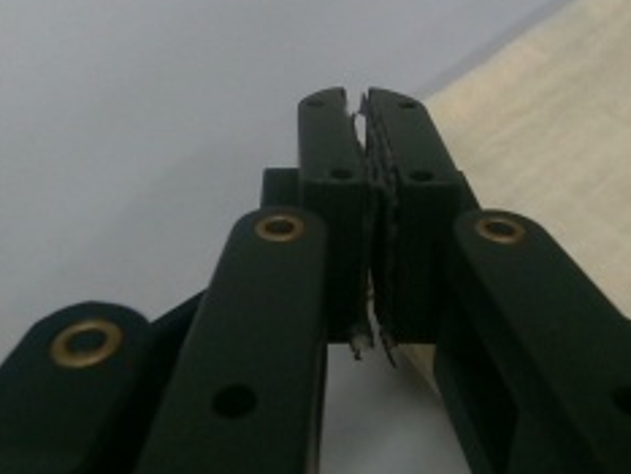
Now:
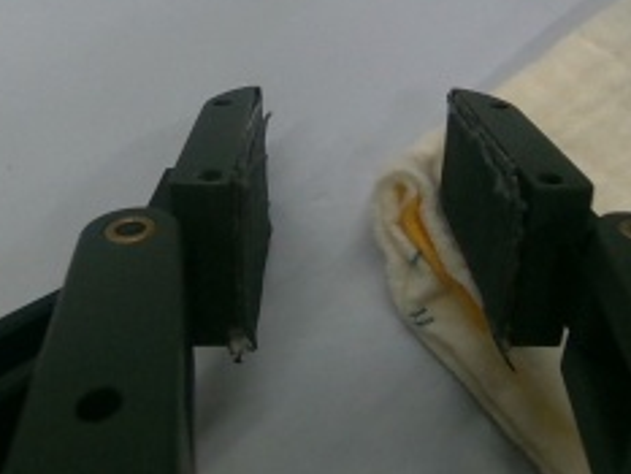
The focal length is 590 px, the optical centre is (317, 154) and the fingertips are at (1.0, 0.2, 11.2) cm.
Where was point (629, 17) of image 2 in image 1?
[567, 26]
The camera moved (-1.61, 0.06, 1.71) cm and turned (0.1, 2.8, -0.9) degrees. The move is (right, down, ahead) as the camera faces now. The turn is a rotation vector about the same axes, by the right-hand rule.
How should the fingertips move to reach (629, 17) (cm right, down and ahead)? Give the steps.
In image 1: (567, 26)
Lens distortion: small
Without the rotation = (567, 26) rotated by (-0.1, -2.8, 0.9) degrees = (535, 33)
Disparity in x = 535 - 629 = -94 px
Pixels from centre = 535 - 317 = 218 px
Depth = (focal length * move right - pixels from centre * move ahead) / disparity = (590 * (-1.61) - 218 * 1.71) / (-94) = (-949.9 - 372.78) / (-94) = -1322.68 / (-94) = 14.1 cm
Right of the camera = (x - centre x) * depth / focal length = (629 - 317) * 14.1 / 590 = 7.5 cm
Down from the camera = (y - centre y) * depth / focal length = (17 - 154) * 14.1 / 590 = -3.3 cm
From the fingertips = (right, down, depth) - fingertips = (7.5, -3.3, 14.1) - (1.0, 0.2, 11.2) = (6.5, -3.5, 2.9) cm
Is that point where the fingertips would close? no
